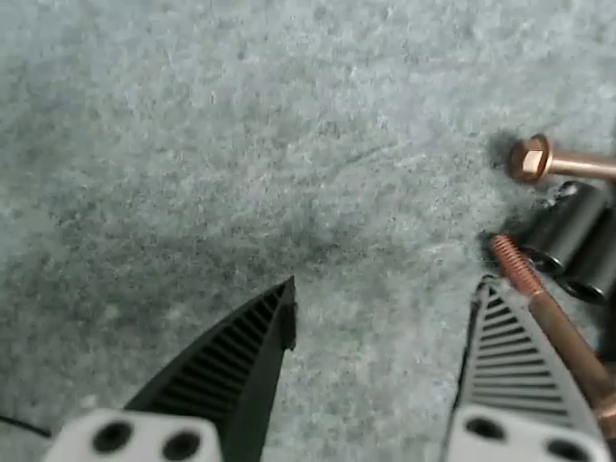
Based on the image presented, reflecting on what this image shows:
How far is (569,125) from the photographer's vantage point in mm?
190

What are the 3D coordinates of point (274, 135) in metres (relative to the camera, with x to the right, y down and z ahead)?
(-0.014, -0.042, 0.187)

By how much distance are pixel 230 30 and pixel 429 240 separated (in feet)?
0.430

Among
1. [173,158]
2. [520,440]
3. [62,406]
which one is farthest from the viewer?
[173,158]

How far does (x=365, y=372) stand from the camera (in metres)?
0.161

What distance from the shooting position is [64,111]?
0.189 meters

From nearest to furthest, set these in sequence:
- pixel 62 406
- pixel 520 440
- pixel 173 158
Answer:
pixel 520 440 → pixel 62 406 → pixel 173 158

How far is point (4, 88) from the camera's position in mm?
192

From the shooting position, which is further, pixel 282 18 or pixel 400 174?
pixel 282 18

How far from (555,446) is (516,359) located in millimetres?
24

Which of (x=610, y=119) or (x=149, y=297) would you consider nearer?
(x=149, y=297)

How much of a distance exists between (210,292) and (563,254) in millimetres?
132

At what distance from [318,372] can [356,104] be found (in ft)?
0.374

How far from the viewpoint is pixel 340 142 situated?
0.186 m

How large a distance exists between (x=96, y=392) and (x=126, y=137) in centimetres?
10.3

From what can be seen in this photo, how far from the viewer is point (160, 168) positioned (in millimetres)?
182

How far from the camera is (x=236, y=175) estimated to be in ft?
0.596

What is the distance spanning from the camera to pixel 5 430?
0.507 feet

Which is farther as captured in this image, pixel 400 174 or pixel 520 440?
pixel 400 174

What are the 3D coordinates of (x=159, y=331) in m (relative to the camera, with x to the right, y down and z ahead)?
(-0.055, 0.037, 0.164)

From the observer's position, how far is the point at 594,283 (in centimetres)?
15.6

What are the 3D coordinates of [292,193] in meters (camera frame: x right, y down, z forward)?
(-0.006, -0.016, 0.180)

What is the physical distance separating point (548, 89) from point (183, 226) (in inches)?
6.71
